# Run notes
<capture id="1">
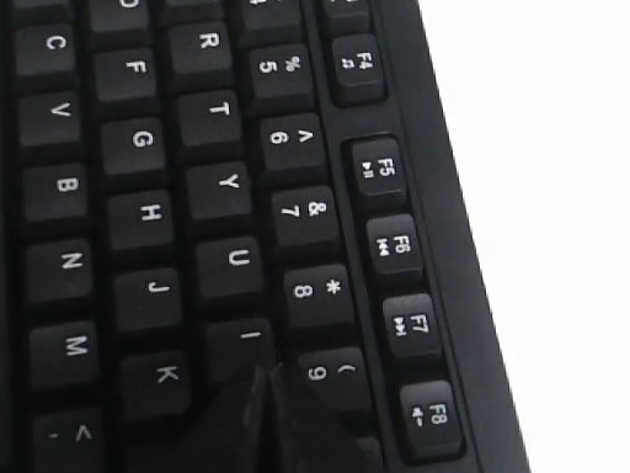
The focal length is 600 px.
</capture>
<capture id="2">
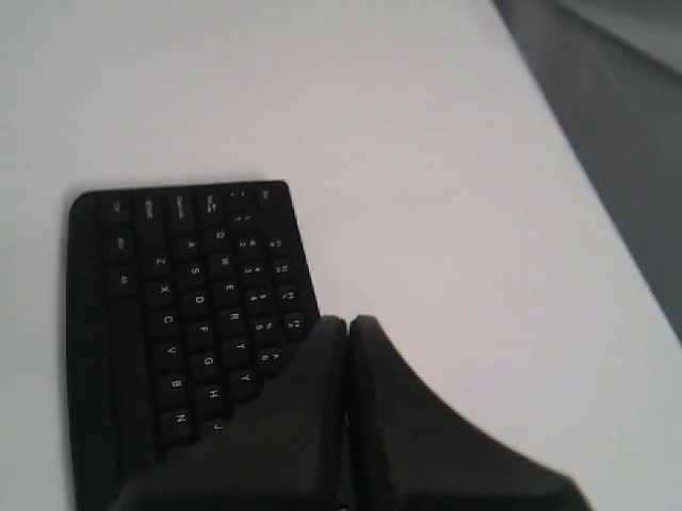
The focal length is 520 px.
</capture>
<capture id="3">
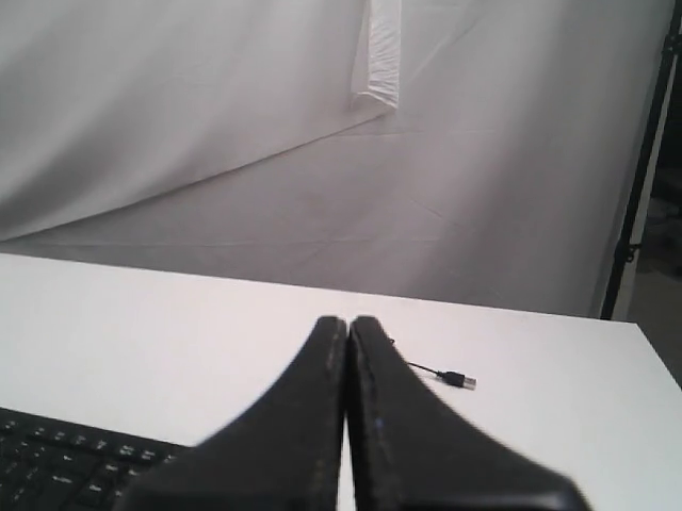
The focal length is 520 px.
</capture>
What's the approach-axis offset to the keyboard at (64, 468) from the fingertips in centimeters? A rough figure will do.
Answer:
22 centimeters.
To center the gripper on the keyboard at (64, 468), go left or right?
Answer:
Left.
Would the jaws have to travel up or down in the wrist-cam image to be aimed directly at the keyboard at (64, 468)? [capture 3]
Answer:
Down.
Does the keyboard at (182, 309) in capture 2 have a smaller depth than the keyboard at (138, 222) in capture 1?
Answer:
No.
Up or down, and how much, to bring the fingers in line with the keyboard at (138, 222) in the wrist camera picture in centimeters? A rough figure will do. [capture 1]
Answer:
4 centimeters up.
